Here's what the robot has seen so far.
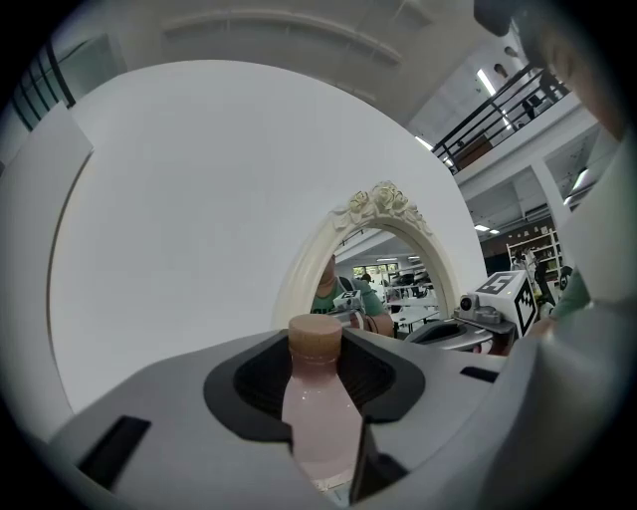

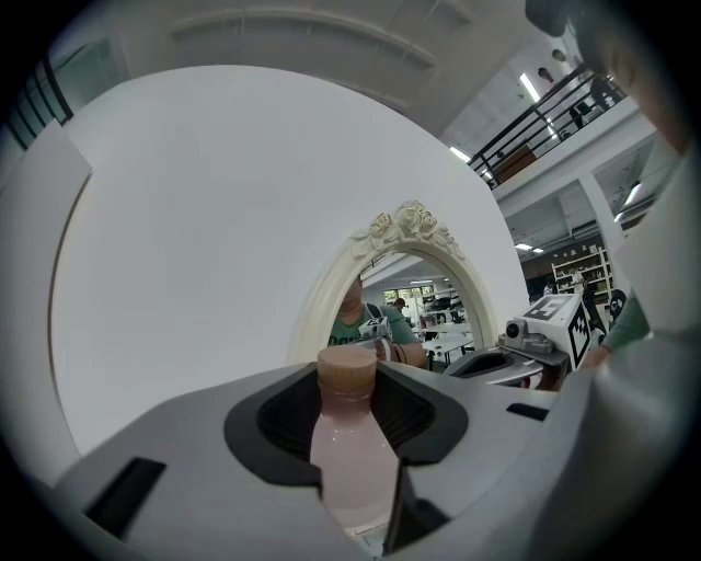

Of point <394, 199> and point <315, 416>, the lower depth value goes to point <315, 416>.
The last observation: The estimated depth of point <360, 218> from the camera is 302mm.
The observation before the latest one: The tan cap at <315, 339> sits 88mm from the camera.
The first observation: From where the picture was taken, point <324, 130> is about 368mm away.
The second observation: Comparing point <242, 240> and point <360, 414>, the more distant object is point <242, 240>.
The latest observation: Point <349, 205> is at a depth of 304mm.
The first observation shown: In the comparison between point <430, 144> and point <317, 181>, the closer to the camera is point <317, 181>.
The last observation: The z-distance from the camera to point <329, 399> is 94mm.
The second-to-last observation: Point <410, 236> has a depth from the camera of 363mm.
